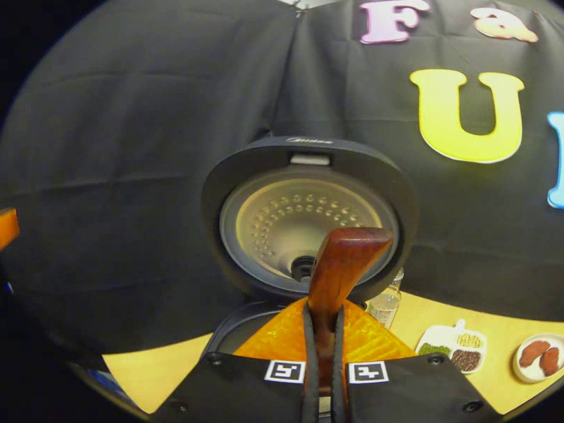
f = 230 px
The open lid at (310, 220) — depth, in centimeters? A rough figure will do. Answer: 24 cm.
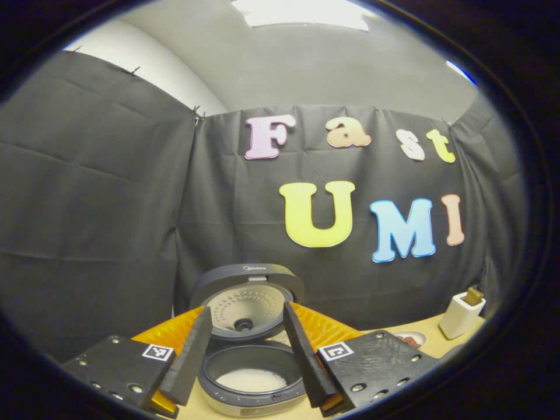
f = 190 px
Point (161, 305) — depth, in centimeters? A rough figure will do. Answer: 67 cm.
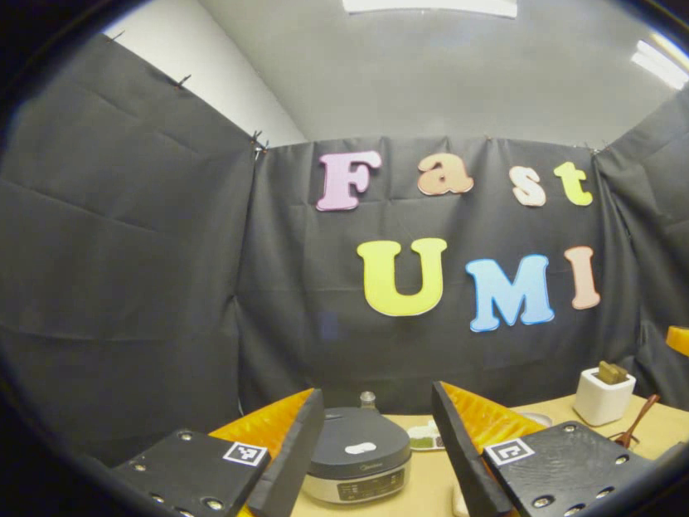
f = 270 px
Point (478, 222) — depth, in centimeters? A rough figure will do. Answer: 102 cm.
